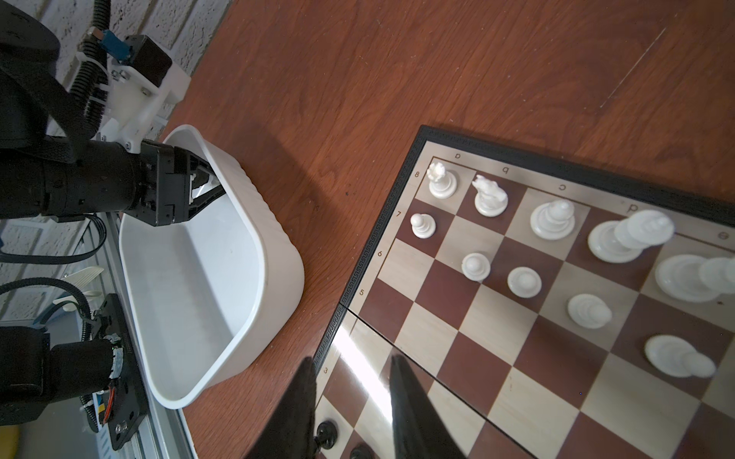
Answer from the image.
how much further back is the surface at 46,367 compared to the surface at 373,115
Measure in metres. No need to be exact. Answer in a sentence. Answer: Depth-wise, the surface at 46,367 exceeds the surface at 373,115 by 0.05m.
What's the as-the-crow-flies distance from the surface at 500,278 to the surface at 71,20 (metres)? No need to be exact. Answer in a sentence. Answer: The estimated distance from the surface at 71,20 to the surface at 500,278 is 0.63m.
the depth at the surface at 48,370 (metres)? No need to be exact. Answer in a sentence. Answer: The surface at 48,370 is at a depth of 0.29m.
What distance is the surface at 484,20 from the camera at (metres)? No need to be exact. Answer in a sentence. Answer: Looking through the camera, the surface at 484,20 is about 0.21m away.
Guess how far the surface at 500,278 is from the lens. Measure in metres. No need to be exact. Answer in a sentence. Answer: The distance between the lens and the surface at 500,278 is 0.16m.
Tell me the distance between the surface at 123,25 and the surface at 48,370. Measure in metres. No need to be exact. Answer in a sentence. Answer: The distance separating the surface at 123,25 and the surface at 48,370 is roughly 0.47m.
